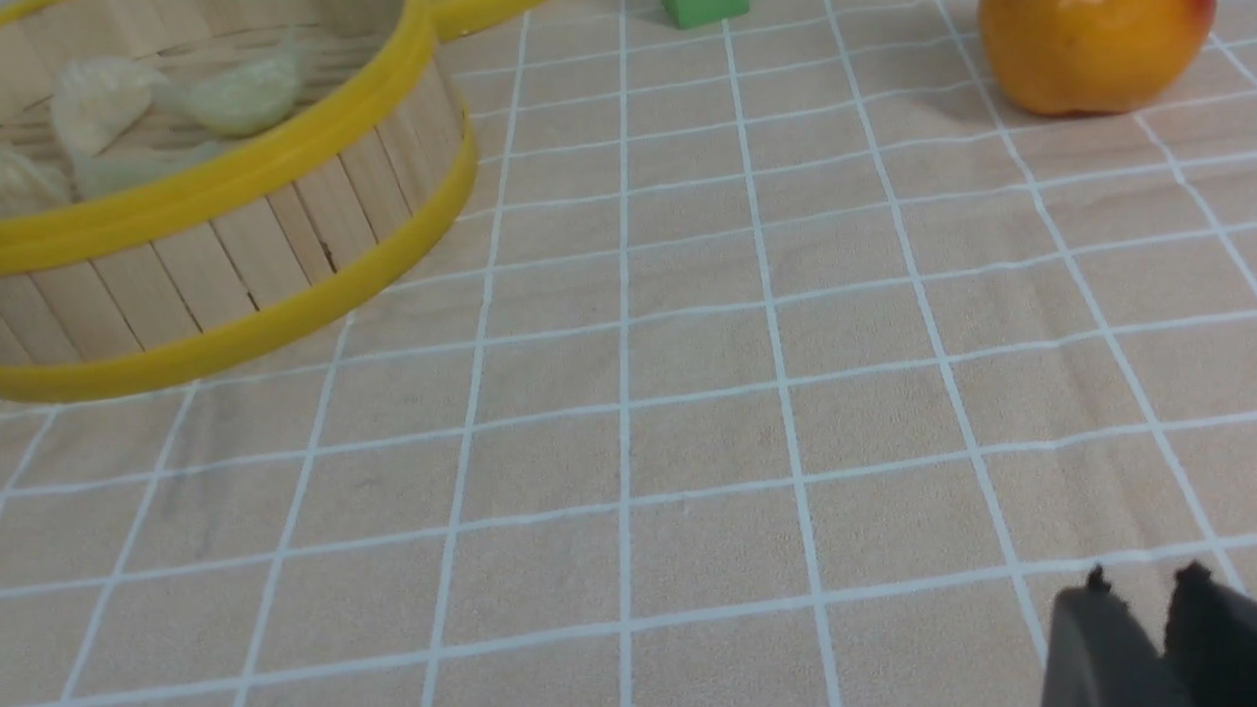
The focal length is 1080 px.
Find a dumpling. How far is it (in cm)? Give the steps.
Pixel: (241, 100)
Edge pixels: (190, 116), (304, 68)
Apparent size = sqrt((304 - 190)**2 + (116 - 68)**2) = 124 px
Actual size ~ 4.7 cm
Distance from the camera = focal length * actual size / apparent size = 1080 * 4.7 / 124 = 40.9 cm
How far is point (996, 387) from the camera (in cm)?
31.2
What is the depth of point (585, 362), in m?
0.348
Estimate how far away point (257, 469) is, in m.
0.333
